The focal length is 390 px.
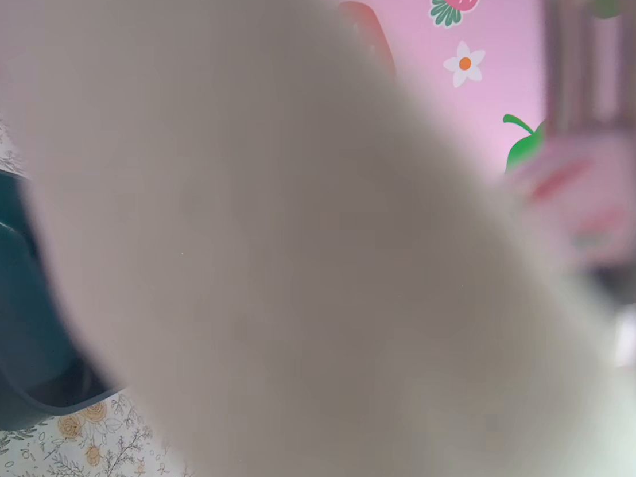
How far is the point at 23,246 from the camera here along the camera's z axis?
0.45m

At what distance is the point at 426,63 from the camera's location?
67.8 cm

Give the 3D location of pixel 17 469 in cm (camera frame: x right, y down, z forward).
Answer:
(-26.5, 18.9, 30.6)

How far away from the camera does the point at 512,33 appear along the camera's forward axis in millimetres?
663

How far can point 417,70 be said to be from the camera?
68.0 cm

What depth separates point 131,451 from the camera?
16.88 inches

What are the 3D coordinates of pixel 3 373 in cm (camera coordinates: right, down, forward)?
(-24.4, 9.8, 28.0)

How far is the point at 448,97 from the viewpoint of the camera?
2.204 feet

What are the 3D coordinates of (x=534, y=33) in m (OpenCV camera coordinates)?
(0.332, -0.287, 0.659)

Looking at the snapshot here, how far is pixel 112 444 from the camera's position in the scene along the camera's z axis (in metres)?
0.41

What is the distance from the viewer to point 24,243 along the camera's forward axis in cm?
44.8

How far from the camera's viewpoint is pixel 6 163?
1.669 ft
